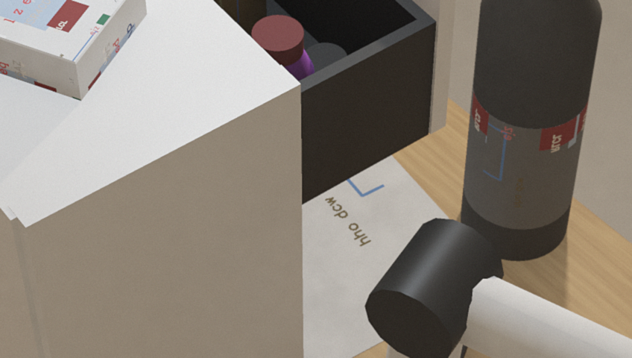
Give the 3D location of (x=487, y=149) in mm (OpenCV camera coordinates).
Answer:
(131, -22, 1316)

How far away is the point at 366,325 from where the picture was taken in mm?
1352

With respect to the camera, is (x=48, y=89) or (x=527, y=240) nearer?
(x=48, y=89)

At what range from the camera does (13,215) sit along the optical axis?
85.8 centimetres

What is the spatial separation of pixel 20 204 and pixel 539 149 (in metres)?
0.54

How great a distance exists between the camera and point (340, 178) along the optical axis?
1054 millimetres

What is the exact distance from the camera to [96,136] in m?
0.89

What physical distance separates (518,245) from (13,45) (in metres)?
0.59

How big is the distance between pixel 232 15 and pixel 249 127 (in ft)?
0.64

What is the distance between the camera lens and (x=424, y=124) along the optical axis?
107.4 centimetres

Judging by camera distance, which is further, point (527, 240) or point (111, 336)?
point (527, 240)

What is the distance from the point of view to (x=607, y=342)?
92.0 centimetres

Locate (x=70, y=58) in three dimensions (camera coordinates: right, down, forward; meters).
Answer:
(-0.126, -0.062, 0.891)

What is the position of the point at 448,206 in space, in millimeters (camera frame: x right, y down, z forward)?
(110, 23, 1435)

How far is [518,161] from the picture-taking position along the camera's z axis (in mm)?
1307

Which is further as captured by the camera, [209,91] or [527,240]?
[527,240]

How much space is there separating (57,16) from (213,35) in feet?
0.28

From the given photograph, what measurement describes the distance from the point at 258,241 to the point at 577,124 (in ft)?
1.29

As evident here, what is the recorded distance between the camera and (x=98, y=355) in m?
0.96

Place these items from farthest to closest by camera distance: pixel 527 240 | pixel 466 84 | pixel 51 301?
pixel 466 84, pixel 527 240, pixel 51 301

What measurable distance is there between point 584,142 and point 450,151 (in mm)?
1009

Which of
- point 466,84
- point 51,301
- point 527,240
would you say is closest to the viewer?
point 51,301

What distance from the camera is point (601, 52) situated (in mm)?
2570
